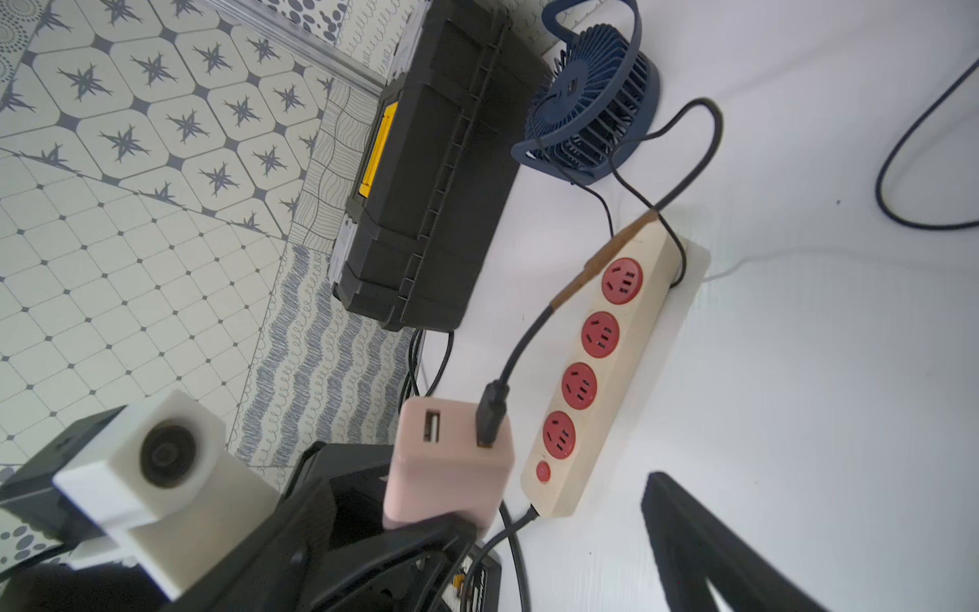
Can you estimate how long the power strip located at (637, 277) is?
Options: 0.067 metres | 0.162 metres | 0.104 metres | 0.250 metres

0.250 metres

